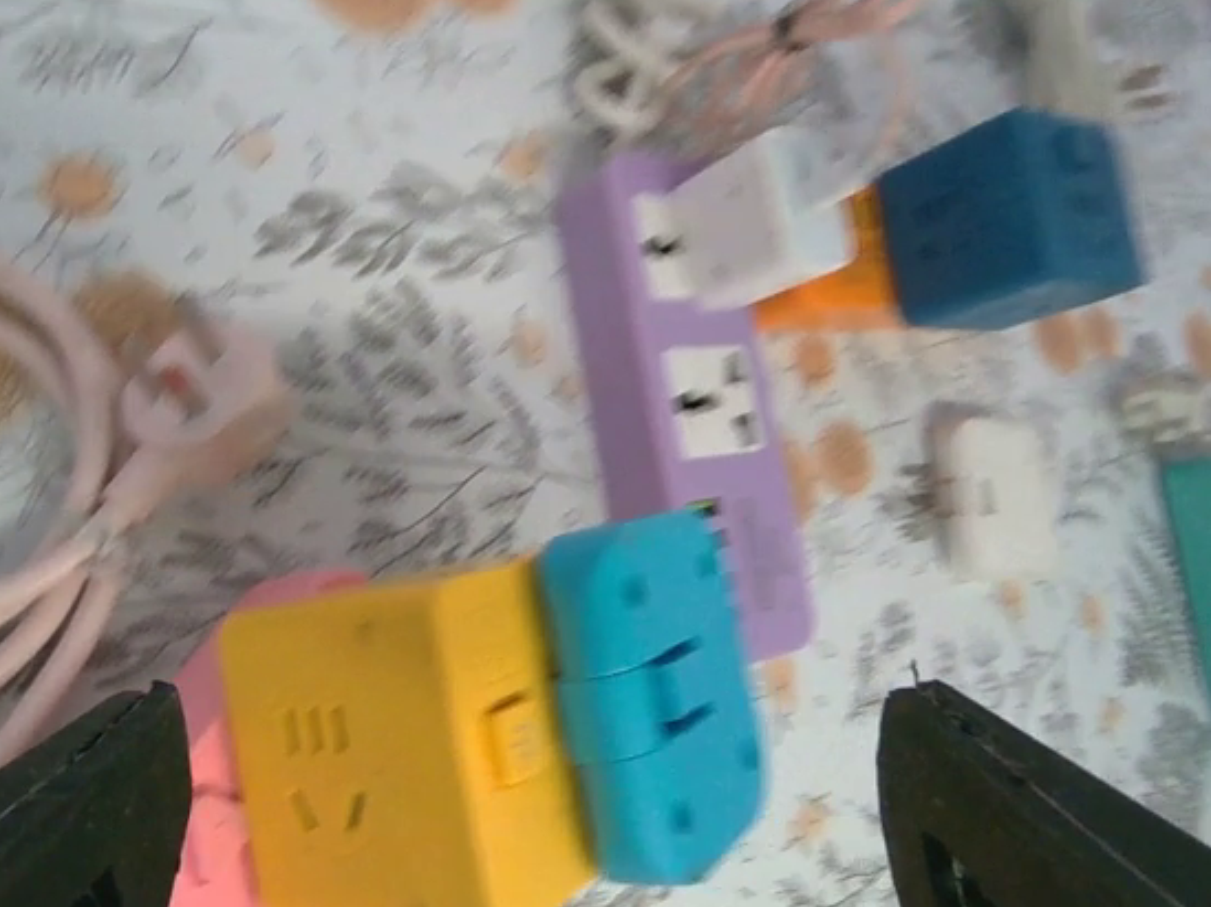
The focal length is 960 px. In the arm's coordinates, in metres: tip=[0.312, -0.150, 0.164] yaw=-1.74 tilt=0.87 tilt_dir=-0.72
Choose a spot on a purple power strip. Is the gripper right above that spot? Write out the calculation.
Purple power strip: at (687, 444)
Spot straight below the gripper: (253, 705)
Gap right in the picture ≈ 0.132 m
Gap up in the picture ≈ 0.069 m
Picture right, in the arm's axes = (cos(yaw), sin(yaw)) = (cos(-1.74), sin(-1.74)) = (-0.168, -0.986)
Picture up, in the arm's axes = (-sin(yaw), cos(yaw)) = (0.986, -0.168)
Move = gap right * picture right + gap up * picture up = 0.132 * (-0.168, -0.986) + 0.069 * (0.986, -0.168) = (0.046, -0.142) m
Target = tip + move = (0.312, -0.150) + (0.046, -0.142) = (0.358, -0.292) m
Length of the move = sqrt(0.046^2 + (-0.142)^2) = 0.149 m
Lined up (within 0.02 m)? 0.149 >= 0.02, so no
